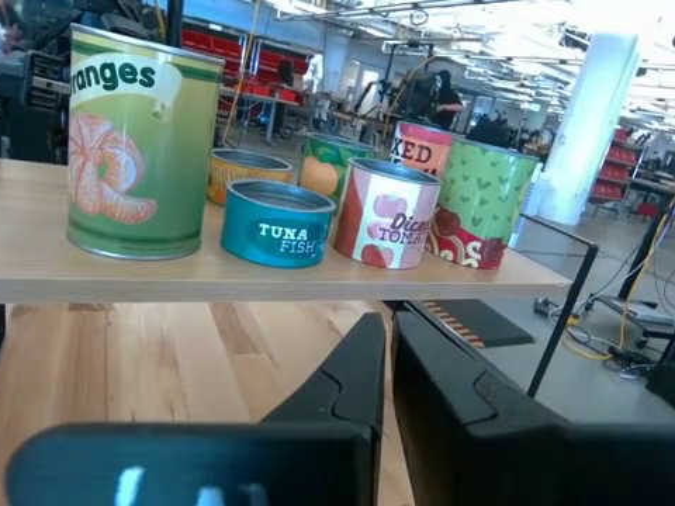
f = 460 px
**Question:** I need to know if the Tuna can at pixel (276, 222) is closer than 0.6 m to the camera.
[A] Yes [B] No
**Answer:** [A]

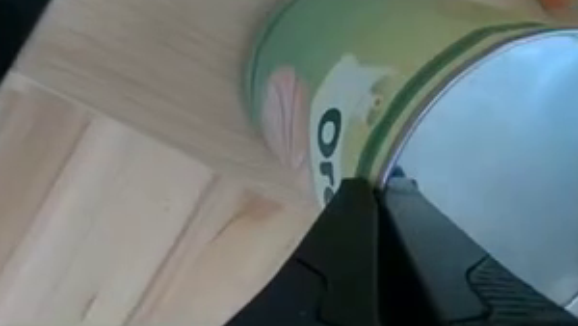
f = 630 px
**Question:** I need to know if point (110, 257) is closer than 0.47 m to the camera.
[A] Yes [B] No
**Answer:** [A]

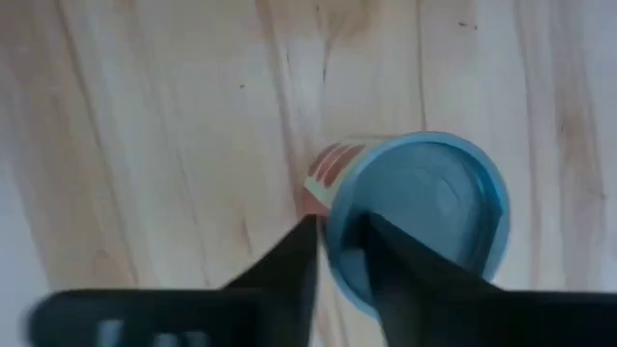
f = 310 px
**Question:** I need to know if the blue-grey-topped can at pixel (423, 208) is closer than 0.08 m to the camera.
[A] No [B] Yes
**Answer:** [A]

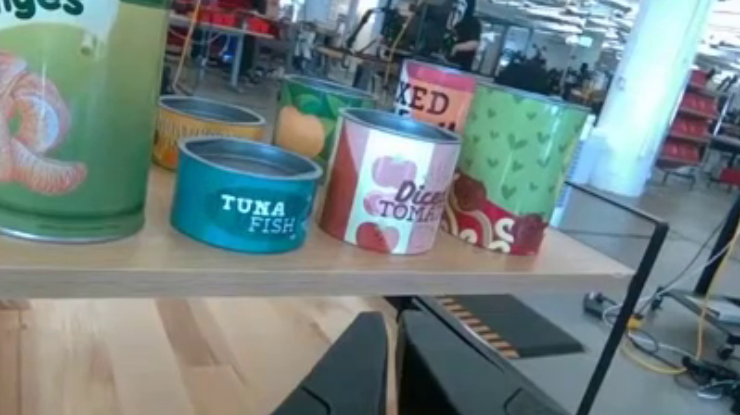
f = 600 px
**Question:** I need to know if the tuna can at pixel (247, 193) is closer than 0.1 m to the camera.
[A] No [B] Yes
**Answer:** [A]

